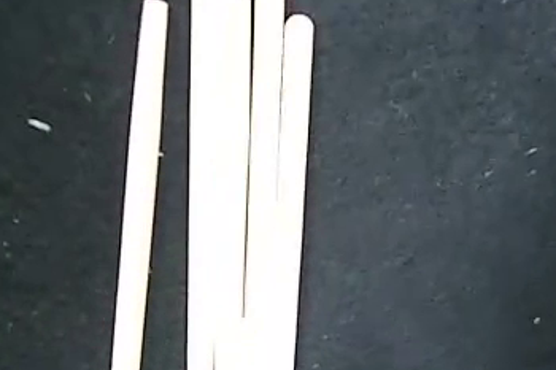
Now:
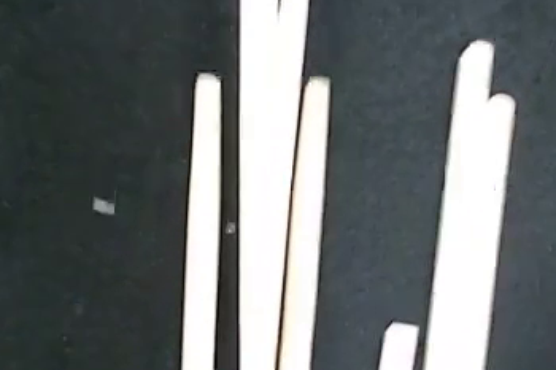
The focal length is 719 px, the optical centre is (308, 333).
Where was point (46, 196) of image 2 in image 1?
out of view
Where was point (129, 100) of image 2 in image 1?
[66, 11]
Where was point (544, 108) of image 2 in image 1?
[484, 39]
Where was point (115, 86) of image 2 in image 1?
out of view
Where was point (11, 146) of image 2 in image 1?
out of view
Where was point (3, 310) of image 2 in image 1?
out of view
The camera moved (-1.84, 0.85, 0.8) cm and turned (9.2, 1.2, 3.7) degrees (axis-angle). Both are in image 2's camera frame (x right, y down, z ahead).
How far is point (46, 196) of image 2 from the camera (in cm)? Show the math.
Same point in image 1: out of view, so can't triangulate
Estimated depth ≈ 13.6 cm
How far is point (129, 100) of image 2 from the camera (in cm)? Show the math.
Same point in image 1: (66, 11)
Lens distortion: small
Without the rotation = (66, 11) rotated by (-9.2, -1.2, -3.7) degrees = (47, 155)
Shift in x = 47 - 129 = -82 px
Pixels from centre = 47 - 308 = -261 px
Depth = (focal length · move right - pixels from centre · move ahead) / shift = (719 · (-1.84) - (-261) · 0.8) / (-82) = (-1322.96 - (-208.8)) / (-82) = -1114.16 / (-82) = 13.6 cm
